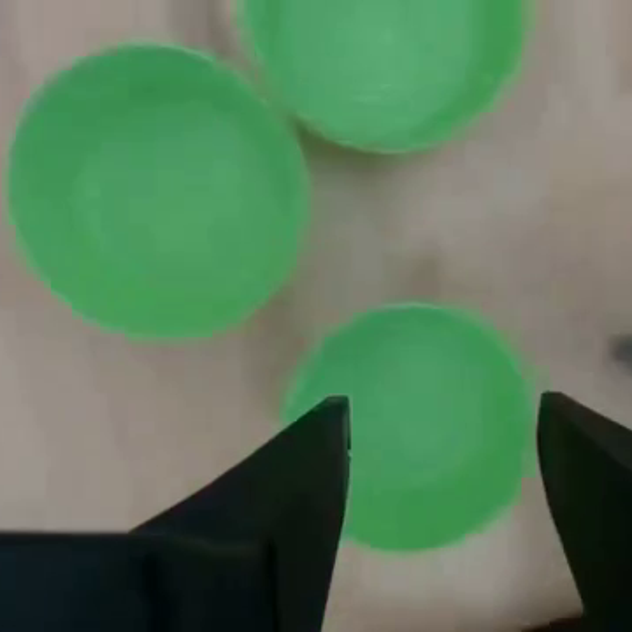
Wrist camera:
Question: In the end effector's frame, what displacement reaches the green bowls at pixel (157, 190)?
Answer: 0.117 metres to the left, then 0.020 metres up, then 0.168 metres forward

